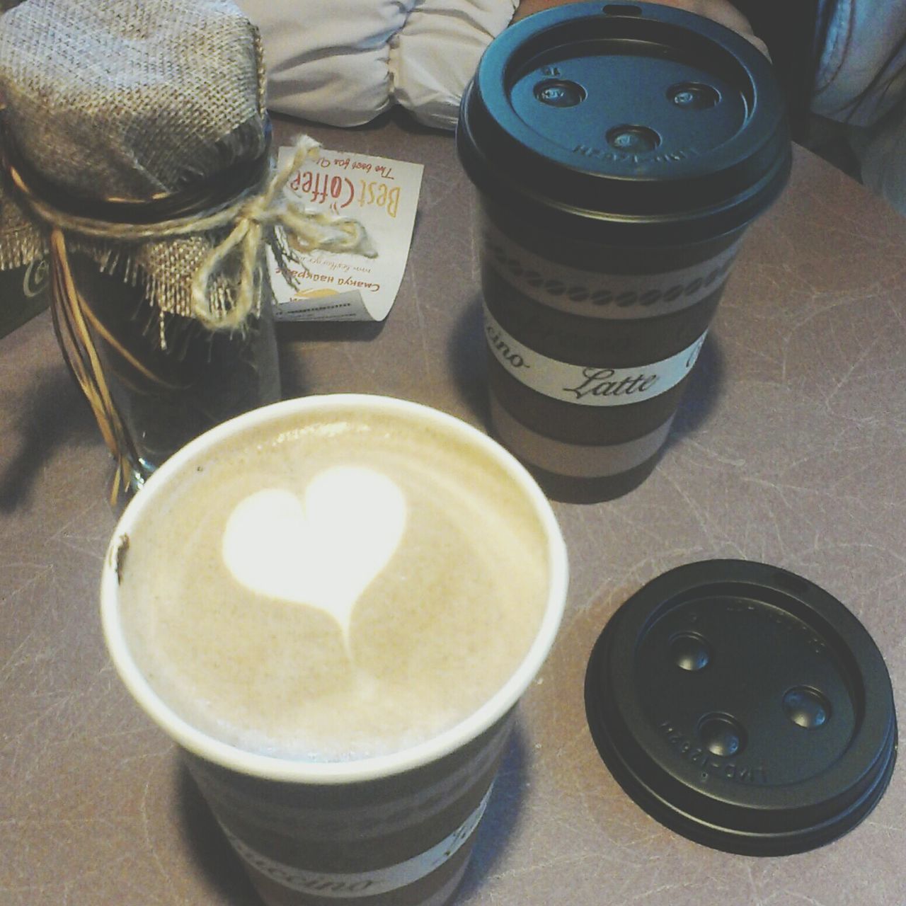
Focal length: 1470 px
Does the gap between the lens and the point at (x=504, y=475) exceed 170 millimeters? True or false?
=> True
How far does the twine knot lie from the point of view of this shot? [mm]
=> Roughly 383 millimeters
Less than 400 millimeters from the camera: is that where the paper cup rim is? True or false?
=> True
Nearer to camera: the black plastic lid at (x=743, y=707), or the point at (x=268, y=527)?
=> The point at (x=268, y=527)
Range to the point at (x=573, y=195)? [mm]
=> Roughly 373 millimeters
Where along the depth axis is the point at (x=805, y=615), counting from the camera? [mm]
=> Roughly 428 millimeters
